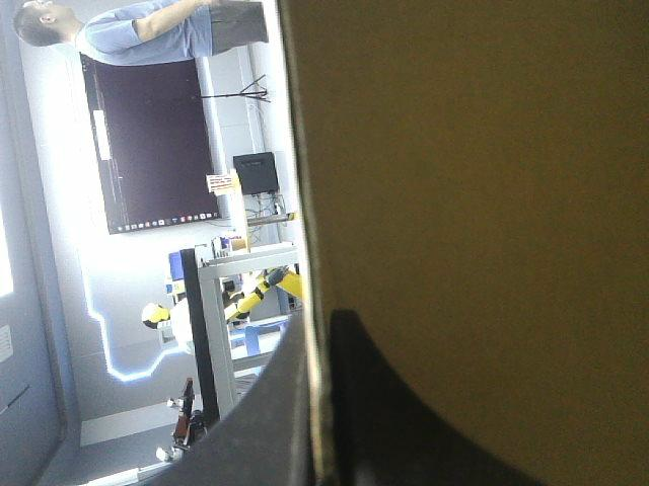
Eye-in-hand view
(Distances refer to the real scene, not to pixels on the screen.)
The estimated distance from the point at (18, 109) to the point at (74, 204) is 1.0m.
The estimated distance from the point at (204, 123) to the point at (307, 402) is 5.6m.
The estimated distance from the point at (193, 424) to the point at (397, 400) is 2.4m.
